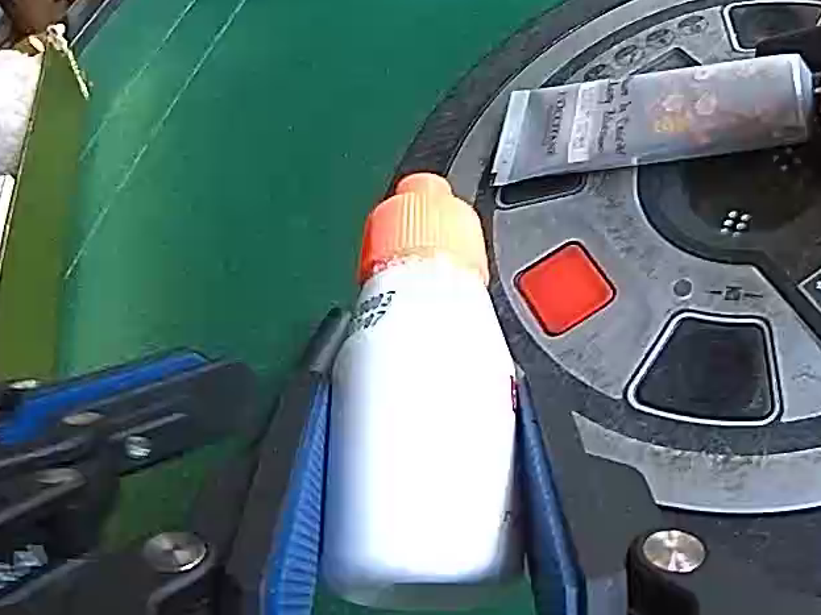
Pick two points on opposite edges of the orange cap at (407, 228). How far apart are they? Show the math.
Physical span ≈ 2.0 cm
Opposite edges: (365, 227), (482, 231)
Span in the image = √((482 - 365)² + (231 - 227)²) = 117 px
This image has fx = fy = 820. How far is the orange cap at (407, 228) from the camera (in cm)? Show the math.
Distance from the camera = focal length · physical span / span in the image = 820 · 2.0 / 117 = 14.0 cm
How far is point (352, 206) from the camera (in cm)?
27.8
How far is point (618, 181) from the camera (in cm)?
23.3
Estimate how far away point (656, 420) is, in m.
0.179
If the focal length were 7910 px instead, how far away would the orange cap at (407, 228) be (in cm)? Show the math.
Distance from the camera = focal length · physical span / span in the image = 7910 · 2.0 / 117 = 135.2 cm
